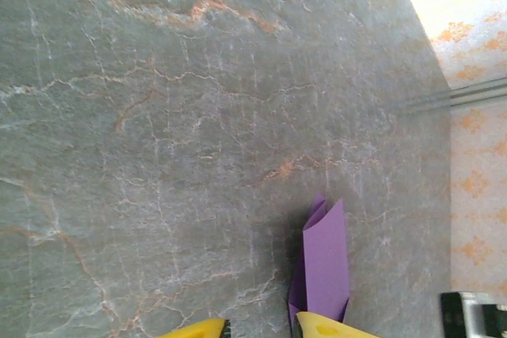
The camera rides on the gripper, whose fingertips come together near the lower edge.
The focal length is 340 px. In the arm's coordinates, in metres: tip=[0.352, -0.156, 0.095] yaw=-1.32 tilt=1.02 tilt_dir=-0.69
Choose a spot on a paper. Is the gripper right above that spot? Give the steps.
Paper: pixel (327, 252)
Going straight down, the gripper lands at: (109, 297)
Gap right in the image ~ 0.163 m
Gap up in the image ~ 0.010 m
Image right, in the arm's axes = (cos(yaw), sin(yaw)) = (cos(-1.32), sin(-1.32)) = (0.248, -0.969)
Image up, in the arm's axes = (-sin(yaw), cos(yaw)) = (0.969, 0.248)
Move = gap right * image right + gap up * image up = 0.163 * (0.248, -0.969) + 0.010 * (0.969, 0.248) = (0.050, -0.155) m
Goal = tip + move = (0.352, -0.156) + (0.050, -0.155) = (0.402, -0.311) m
Length of the move = sqrt(0.050**2 + (-0.155)**2) = 0.163 m
Lined up (within 0.02 m)? 0.163 >= 0.02, so no
